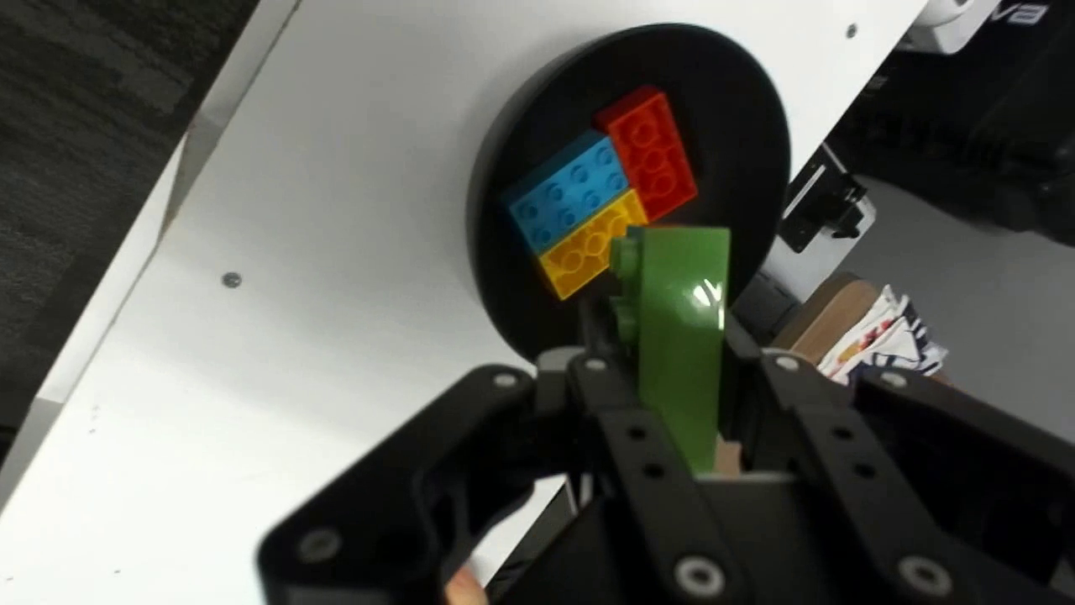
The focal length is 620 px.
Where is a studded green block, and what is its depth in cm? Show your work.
Position in the image: (684, 335)
Edges: (627, 346), (721, 352)
Span in the image = sqrt((721 - 627)^2 + (352 - 346)^2) = 94 px
True span: about 2.3 cm
Distance = focal length * true span / span in the image = 620 * 2.3 / 94 = 15.2 cm
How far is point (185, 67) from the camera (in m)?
0.96
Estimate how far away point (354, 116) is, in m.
0.28
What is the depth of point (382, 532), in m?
0.08
